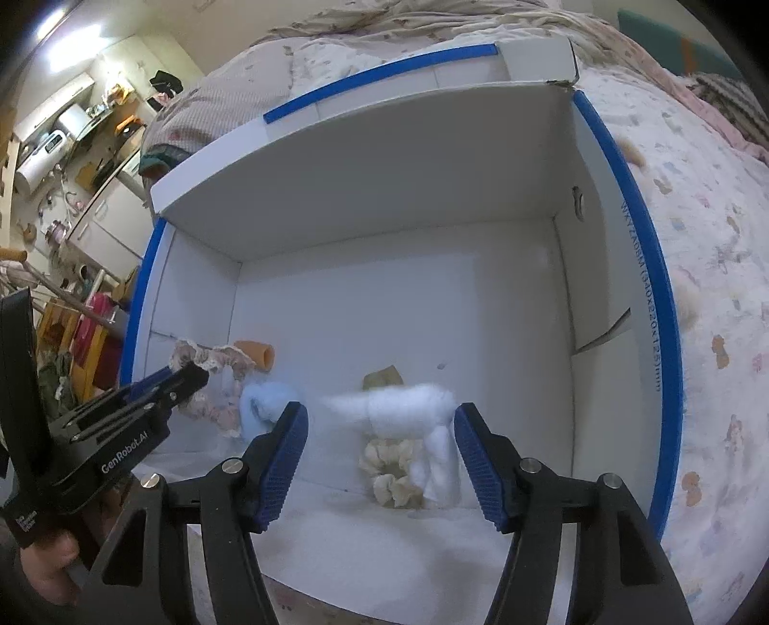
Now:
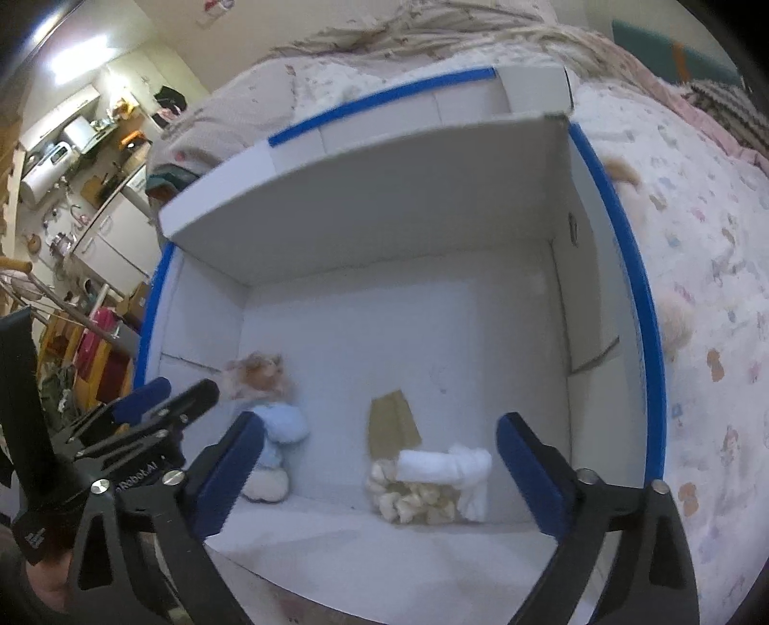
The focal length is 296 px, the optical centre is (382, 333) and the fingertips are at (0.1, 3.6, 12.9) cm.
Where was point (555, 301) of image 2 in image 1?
[558, 277]
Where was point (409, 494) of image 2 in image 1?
[403, 476]
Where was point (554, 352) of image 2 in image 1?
[558, 330]
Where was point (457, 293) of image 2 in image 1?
[457, 266]
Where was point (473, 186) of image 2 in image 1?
[473, 156]
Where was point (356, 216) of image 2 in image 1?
[351, 187]
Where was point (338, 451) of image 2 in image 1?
[331, 430]
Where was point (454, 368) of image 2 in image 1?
[451, 344]
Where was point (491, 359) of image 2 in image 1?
[491, 335]
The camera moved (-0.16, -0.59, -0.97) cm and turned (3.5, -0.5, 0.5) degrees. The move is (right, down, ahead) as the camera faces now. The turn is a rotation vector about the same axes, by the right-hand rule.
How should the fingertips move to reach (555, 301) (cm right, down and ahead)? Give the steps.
Match in image 1: (558, 277)
Lens distortion: too large to triangulate
Depth ≈ 19.5 cm
Right of the camera ≈ 13.0 cm
Down from the camera ≈ -2.4 cm
Offset = (right, down, depth) − fingertips = (13.0, -2.4, 19.5) − (0.1, 3.6, 12.9) = (12.9, -6.0, 6.6) cm
Between the fingers? no
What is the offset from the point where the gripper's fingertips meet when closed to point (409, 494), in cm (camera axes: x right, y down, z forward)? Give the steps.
Match in image 1: (403, 476)
Lens distortion: too large to triangulate
Depth ≈ 17.4 cm
Right of the camera ≈ 1.8 cm
Down from the camera ≈ 10.6 cm
Offset = (right, down, depth) − fingertips = (1.8, 10.6, 17.4) − (0.1, 3.6, 12.9) = (1.7, 7.0, 4.5) cm
Between the fingers? no
